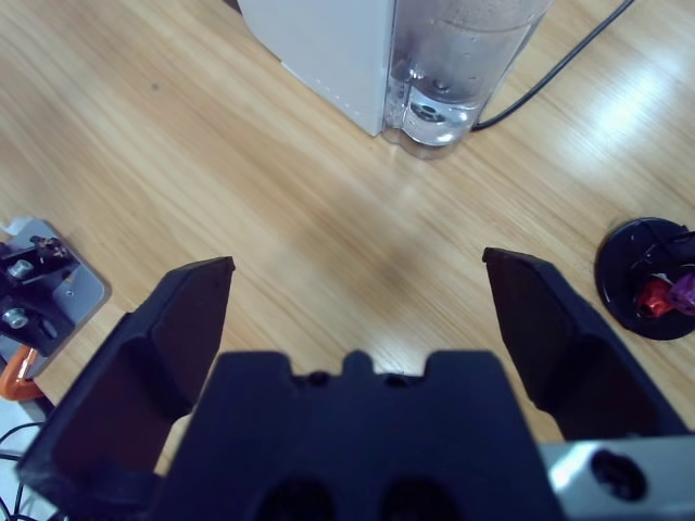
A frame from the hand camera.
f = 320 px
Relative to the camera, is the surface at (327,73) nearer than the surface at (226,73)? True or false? true
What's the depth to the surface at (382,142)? The camera is 31.3 centimetres from the surface at (382,142).
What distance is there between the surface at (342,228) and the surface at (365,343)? It comes to 10.8 centimetres.
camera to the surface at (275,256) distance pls Somewhere near 29.8 centimetres.
